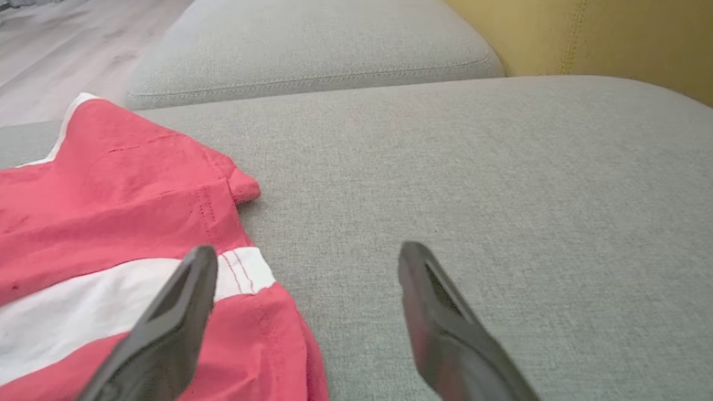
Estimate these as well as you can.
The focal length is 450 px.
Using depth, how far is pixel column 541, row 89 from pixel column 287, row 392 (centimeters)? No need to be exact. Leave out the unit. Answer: 38
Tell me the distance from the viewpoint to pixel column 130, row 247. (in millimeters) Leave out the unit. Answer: 218
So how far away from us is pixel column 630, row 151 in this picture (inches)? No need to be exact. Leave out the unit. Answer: 13
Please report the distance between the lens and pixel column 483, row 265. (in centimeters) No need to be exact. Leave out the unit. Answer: 23
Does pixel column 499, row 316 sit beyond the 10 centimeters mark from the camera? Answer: Yes
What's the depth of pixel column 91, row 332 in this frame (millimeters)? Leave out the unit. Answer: 173
